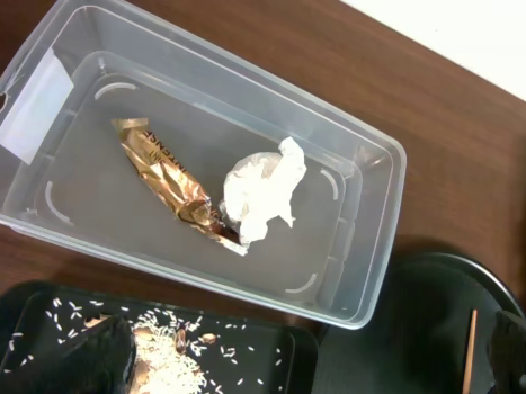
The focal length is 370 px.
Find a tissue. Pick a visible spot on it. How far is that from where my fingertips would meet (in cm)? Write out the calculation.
Where the fingertips would meet: pixel (310, 332), depth ≈ 9.5 cm
Tissue: pixel (264, 178), depth ≈ 36.2 cm
Forward = object depth - fingertip depth = 36.2 - 9.5 = 26.7 cm
Right of the fingertips ≈ -4.8 cm
Down from the fingertips ≈ -5.8 cm
Distance = sqrt(forward^2 + right^2 + down^2) = sqrt(26.7^2 + (-4.8)^2 + (-5.8)^2) = 27.7 cm
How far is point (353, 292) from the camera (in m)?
0.35
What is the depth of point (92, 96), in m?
0.35
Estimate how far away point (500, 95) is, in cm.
60.1
